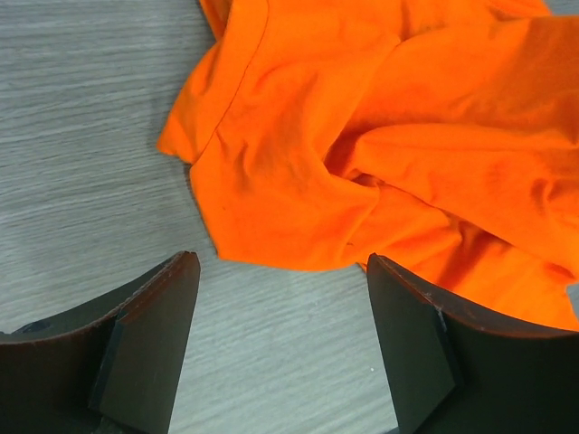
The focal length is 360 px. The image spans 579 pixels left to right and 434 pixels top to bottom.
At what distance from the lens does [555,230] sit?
0.844 feet

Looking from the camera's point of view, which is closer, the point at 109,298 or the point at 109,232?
the point at 109,298

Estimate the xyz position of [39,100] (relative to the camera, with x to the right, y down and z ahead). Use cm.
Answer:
(-12.5, -5.9, 17.5)

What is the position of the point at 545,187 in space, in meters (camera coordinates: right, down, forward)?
(0.185, -0.023, 0.254)

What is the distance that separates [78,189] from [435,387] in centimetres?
18.6

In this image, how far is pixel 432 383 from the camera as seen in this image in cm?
8.5

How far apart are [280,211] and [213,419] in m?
0.14

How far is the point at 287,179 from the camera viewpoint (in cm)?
19.5

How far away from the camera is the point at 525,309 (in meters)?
0.30

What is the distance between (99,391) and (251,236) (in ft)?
0.47

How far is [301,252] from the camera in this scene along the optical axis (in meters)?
0.22

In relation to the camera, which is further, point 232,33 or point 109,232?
point 109,232

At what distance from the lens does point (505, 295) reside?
0.918ft

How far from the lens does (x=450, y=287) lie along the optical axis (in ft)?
0.87

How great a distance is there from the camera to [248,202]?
0.669ft

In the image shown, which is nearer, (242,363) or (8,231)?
(8,231)

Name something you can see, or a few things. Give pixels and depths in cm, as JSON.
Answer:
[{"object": "orange hem", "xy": [298, 226], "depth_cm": 21.8}]

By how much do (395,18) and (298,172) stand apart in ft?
0.46
